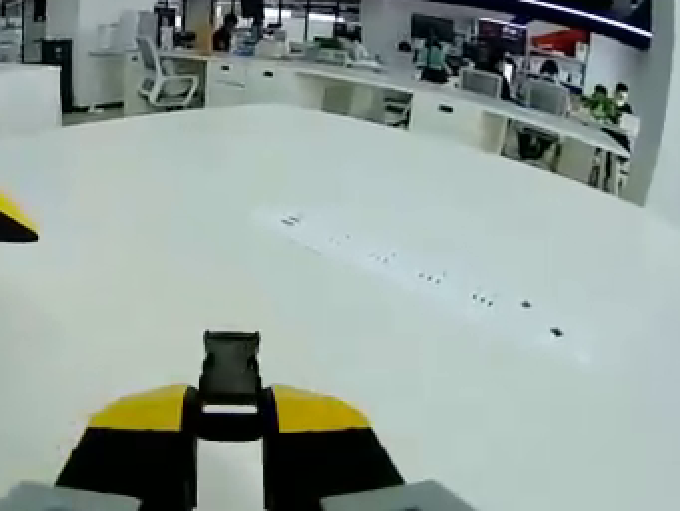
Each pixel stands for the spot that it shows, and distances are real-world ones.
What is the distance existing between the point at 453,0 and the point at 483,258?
559.2 cm

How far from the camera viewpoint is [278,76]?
100.14 inches

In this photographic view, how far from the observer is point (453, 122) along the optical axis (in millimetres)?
2136

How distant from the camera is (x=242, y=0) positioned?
4492mm

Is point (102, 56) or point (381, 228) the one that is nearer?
point (381, 228)

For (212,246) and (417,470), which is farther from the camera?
(212,246)

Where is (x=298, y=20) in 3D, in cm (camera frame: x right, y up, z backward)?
(-38.7, 283.8, -456.4)

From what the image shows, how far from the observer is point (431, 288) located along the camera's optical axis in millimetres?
289

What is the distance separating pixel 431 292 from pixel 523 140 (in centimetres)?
436.2

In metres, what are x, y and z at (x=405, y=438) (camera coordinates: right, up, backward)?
(0.032, -0.079, -0.172)

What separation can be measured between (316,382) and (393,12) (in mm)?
5335

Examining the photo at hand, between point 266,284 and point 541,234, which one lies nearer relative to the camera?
point 266,284

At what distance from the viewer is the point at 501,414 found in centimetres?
19.1

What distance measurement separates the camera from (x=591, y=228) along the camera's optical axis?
1.543ft

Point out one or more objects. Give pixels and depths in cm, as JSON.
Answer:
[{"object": "power strip", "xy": [421, 274], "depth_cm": 30.7}]

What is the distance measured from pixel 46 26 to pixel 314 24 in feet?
10.975

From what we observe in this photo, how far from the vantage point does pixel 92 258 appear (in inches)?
9.68

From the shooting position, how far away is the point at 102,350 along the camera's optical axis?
17.9 centimetres
